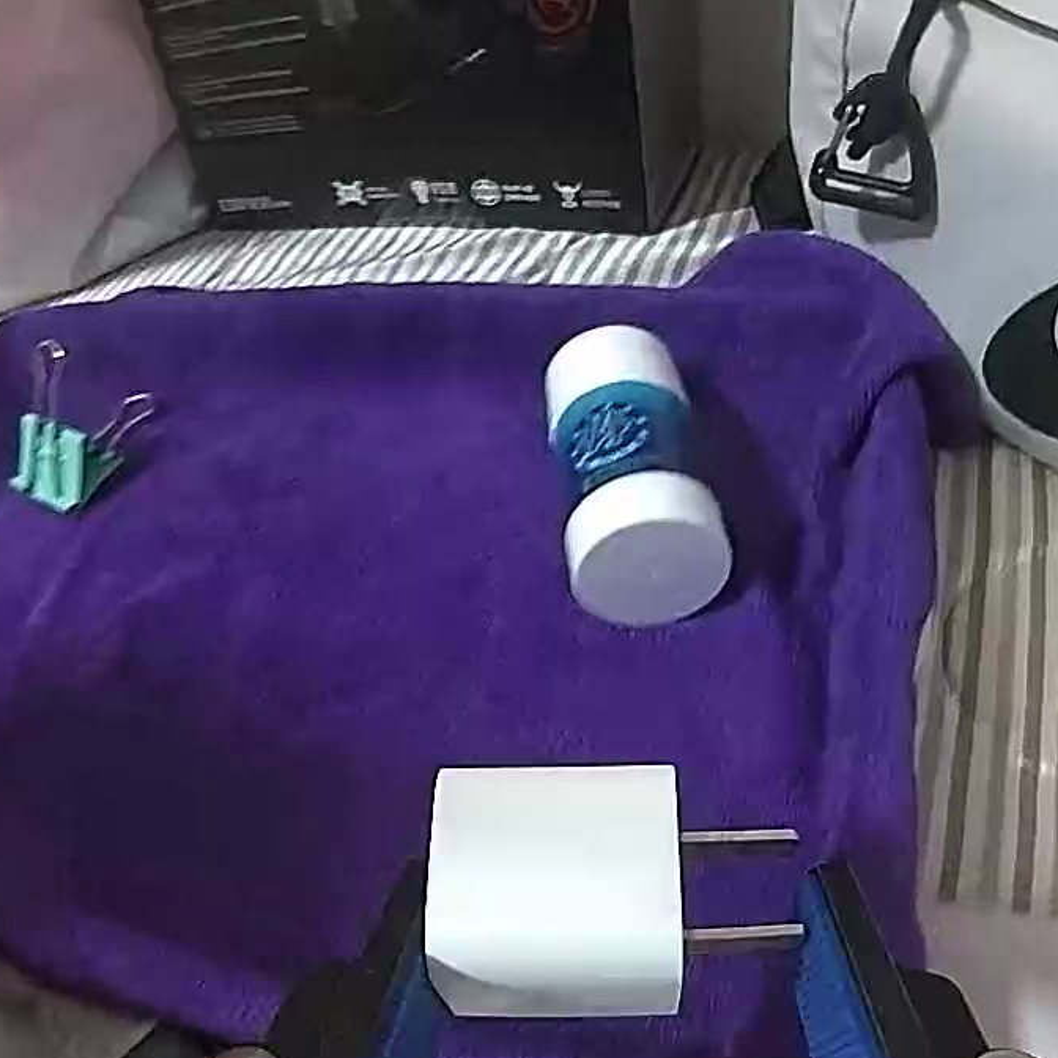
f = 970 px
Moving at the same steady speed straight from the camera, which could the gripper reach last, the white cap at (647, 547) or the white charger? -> The white cap
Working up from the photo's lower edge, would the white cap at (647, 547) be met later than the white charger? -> Yes
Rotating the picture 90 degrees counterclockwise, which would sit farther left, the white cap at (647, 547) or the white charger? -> The white cap
